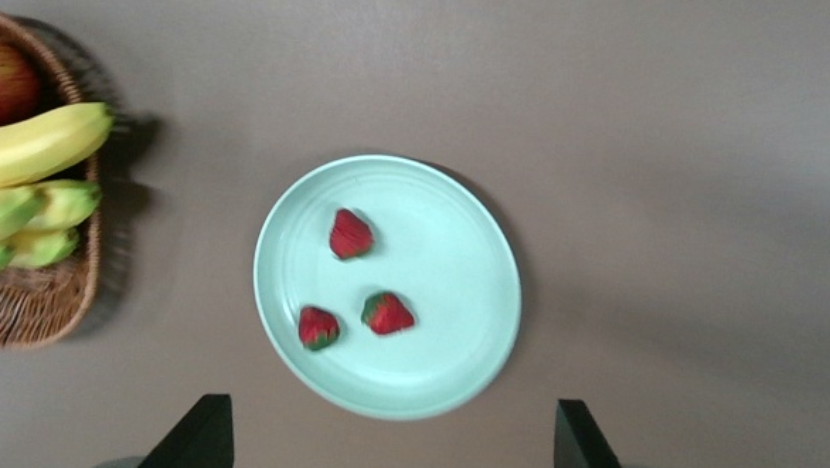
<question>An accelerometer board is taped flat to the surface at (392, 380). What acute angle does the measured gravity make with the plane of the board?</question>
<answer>67 deg</answer>
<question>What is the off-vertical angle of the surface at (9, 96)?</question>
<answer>3 deg</answer>
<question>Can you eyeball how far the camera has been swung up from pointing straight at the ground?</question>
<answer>20 deg</answer>
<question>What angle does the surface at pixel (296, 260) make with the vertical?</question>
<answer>71 deg</answer>
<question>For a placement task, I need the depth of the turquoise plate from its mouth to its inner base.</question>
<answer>0.8 inches</answer>
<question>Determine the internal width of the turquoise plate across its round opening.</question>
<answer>7.4 inches</answer>
